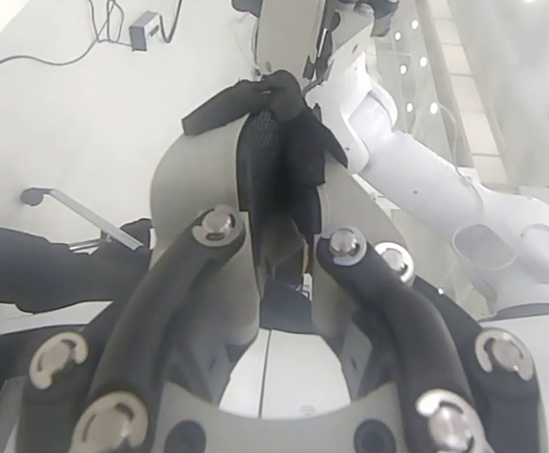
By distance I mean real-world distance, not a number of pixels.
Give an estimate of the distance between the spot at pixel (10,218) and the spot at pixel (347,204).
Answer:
5.3 ft
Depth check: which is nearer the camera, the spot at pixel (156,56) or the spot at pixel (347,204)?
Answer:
the spot at pixel (347,204)
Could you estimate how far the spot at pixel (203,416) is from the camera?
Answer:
0.2 ft
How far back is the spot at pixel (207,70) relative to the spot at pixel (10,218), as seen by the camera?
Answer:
6.5 ft
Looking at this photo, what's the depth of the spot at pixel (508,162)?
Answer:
17.5 ft
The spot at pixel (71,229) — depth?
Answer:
6.1 ft
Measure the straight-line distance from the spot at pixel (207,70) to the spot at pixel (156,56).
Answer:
3.7 ft
